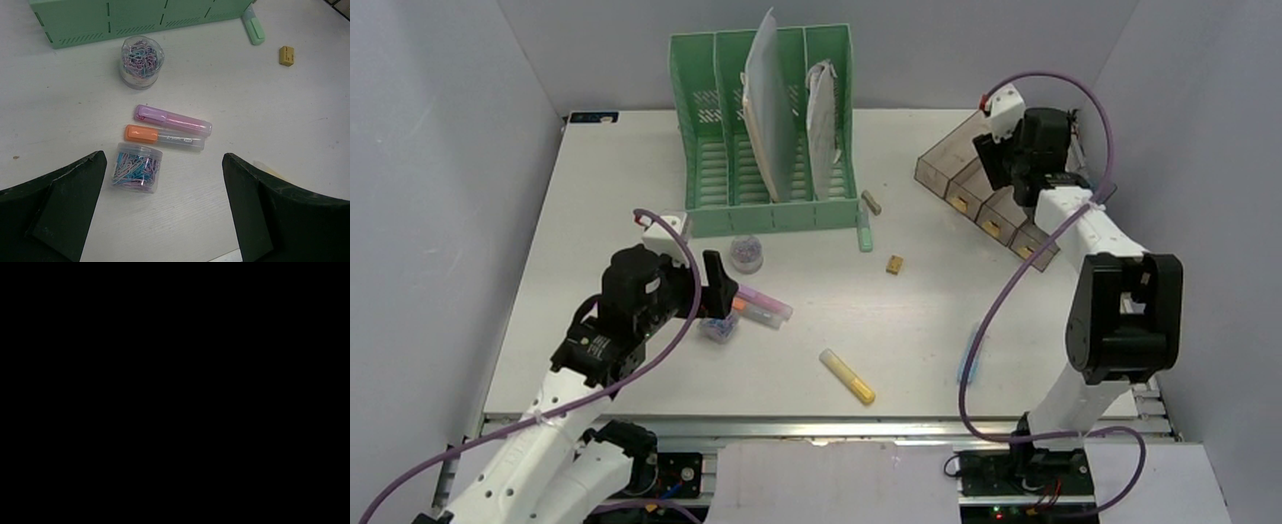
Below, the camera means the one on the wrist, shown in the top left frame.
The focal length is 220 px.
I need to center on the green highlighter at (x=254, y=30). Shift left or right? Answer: right
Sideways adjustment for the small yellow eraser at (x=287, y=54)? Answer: right: 0.217 m
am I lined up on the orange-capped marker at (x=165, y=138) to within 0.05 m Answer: nope
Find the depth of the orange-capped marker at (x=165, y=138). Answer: approx. 0.308 m
